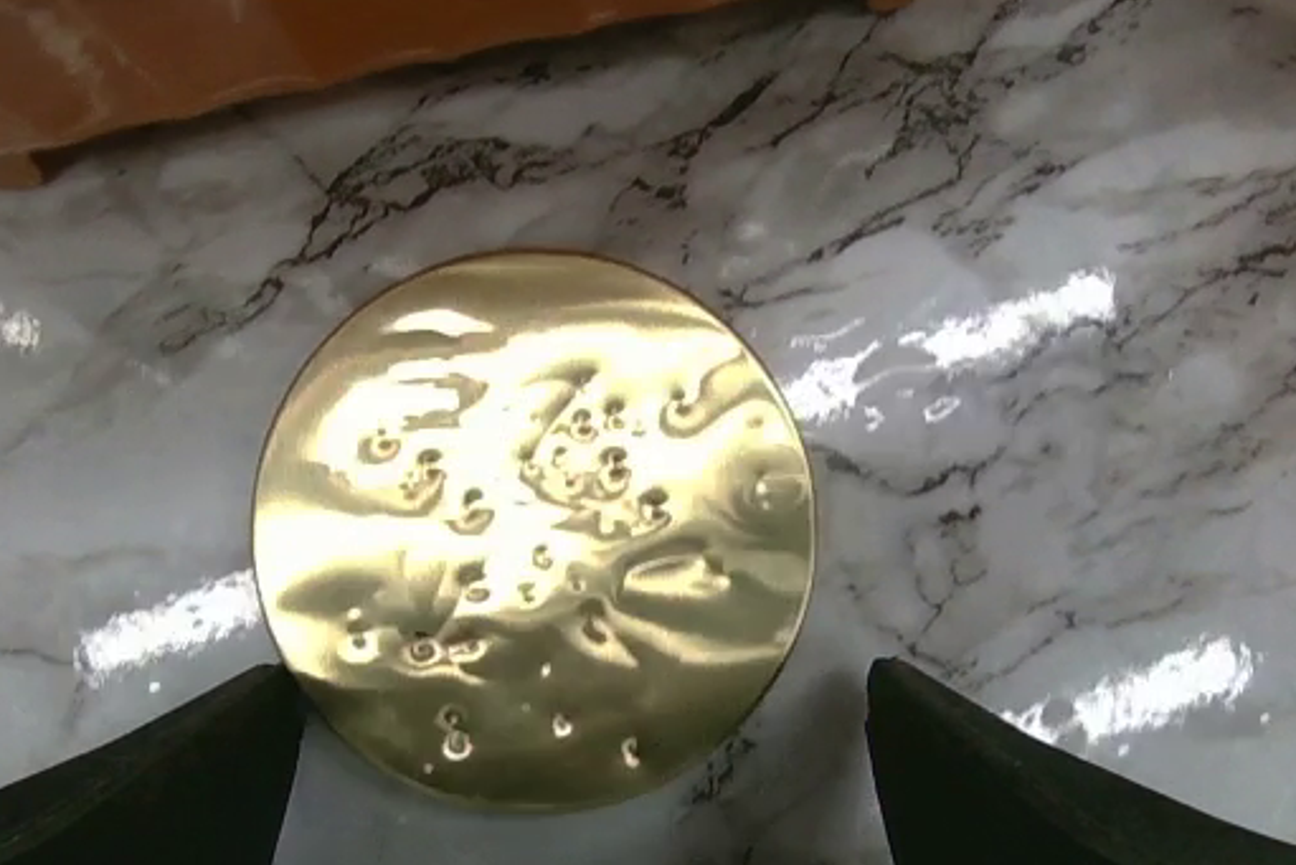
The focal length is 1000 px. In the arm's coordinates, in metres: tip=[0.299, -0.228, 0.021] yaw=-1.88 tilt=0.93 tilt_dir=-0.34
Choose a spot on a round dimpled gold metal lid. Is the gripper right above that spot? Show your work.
Round dimpled gold metal lid: pixel (533, 526)
Where the gripper would land: (585, 687)
Offset right in the image: about -0.007 m
Offset up in the image: about 0.023 m
Image right, in the arm's axes = (cos(yaw), sin(yaw)) = (cos(-1.88), sin(-1.88)) = (-0.304, -0.953)
Image up, in the arm's axes = (-sin(yaw), cos(yaw)) = (0.953, -0.304)
Move = offset right * image right + offset up * image up = -0.007 * (-0.304, -0.953) + 0.023 * (0.953, -0.304) = (0.024, 0.000) m
New position = tip + move = (0.299, -0.228) + (0.024, 0.000) = (0.323, -0.228) m
Length of the move = sqrt(0.024^2 + 0.000^2) = 0.024 m
Lined up (within 0.02 m)? 0.024 >= 0.02, so no
